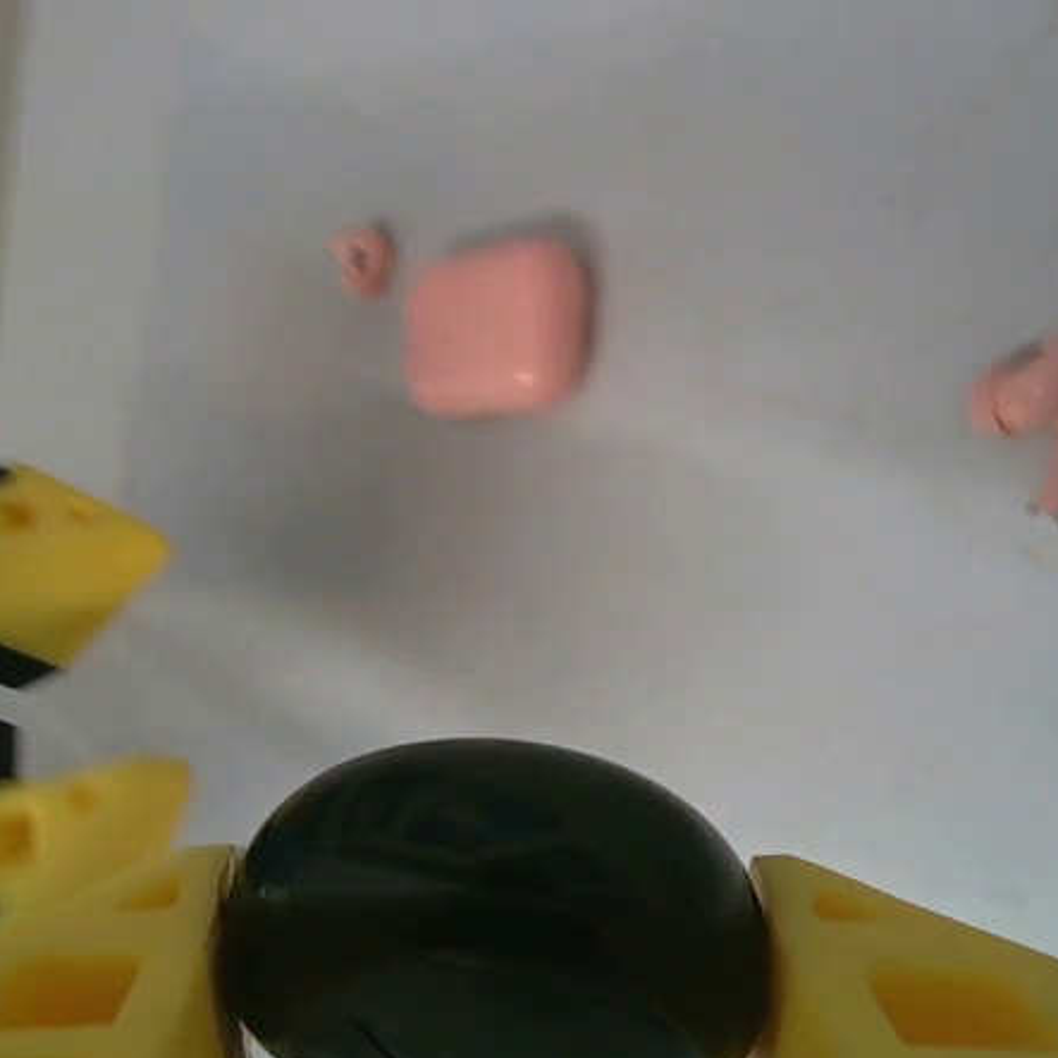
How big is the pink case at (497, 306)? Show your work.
Real size ≈ 4.4 cm
Endpoints: (497, 244), (497, 414)
Size in the image = 414 - 244 = 170 px
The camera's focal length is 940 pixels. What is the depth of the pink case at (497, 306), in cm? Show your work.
Depth = focal length * real size / size in the image = 940 * 4.4 / 170 = 24.3 cm
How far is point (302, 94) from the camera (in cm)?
33.8
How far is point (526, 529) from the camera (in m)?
0.261
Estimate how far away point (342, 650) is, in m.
0.319
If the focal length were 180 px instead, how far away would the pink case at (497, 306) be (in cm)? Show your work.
Depth = focal length * real size / size in the image = 180 * 4.4 / 170 = 4.7 cm
